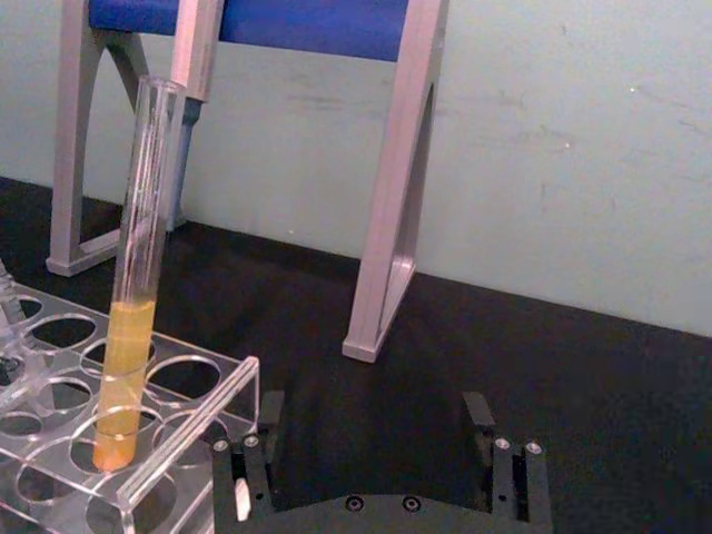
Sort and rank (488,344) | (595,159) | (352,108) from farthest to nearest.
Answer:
1. (352,108)
2. (595,159)
3. (488,344)

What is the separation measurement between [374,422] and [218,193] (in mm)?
348

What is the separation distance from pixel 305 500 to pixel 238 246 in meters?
0.315

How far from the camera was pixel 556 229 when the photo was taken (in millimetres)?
421

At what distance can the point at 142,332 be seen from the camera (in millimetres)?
194

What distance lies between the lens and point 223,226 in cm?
52.8

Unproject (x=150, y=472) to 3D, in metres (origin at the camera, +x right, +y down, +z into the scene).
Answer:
(-0.066, 0.067, 0.142)

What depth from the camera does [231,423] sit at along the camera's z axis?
221 mm

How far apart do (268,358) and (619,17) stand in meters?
0.383

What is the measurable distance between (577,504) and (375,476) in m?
0.110

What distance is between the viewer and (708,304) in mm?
408

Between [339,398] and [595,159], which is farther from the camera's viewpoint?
[595,159]

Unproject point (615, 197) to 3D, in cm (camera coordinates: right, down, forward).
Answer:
(23.9, -6.4, 39.6)

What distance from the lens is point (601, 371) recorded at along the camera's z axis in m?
0.346

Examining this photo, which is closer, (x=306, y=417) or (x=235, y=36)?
(x=306, y=417)

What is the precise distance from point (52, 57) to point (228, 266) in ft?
1.133

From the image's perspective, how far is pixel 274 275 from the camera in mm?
429

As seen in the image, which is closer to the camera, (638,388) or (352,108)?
(638,388)

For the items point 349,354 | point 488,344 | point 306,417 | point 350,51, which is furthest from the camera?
point 488,344

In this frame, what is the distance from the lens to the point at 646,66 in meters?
0.354

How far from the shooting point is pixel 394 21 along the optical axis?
0.283 meters

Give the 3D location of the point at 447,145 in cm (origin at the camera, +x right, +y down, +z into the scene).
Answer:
(9.1, -11.8, 42.1)

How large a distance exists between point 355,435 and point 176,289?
0.709 ft
